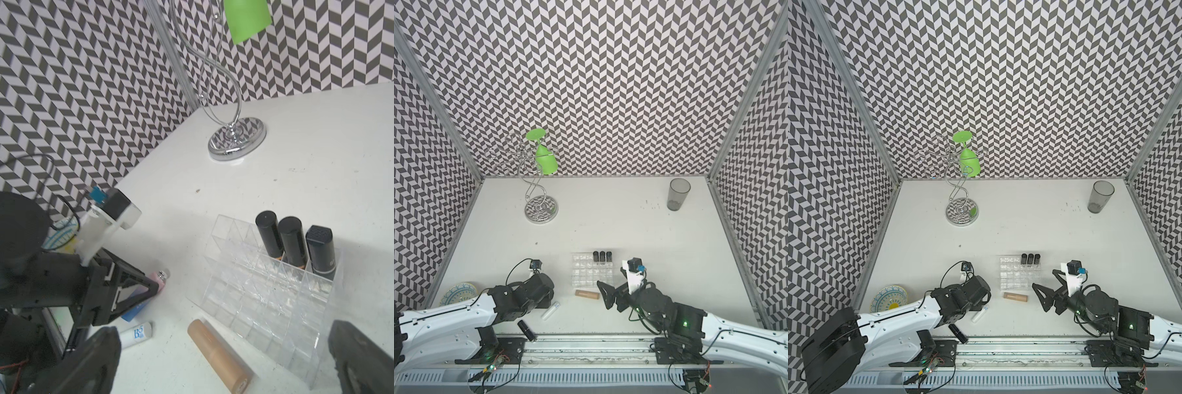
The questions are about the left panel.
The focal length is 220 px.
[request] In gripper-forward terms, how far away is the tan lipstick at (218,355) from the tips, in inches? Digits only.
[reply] 2.9
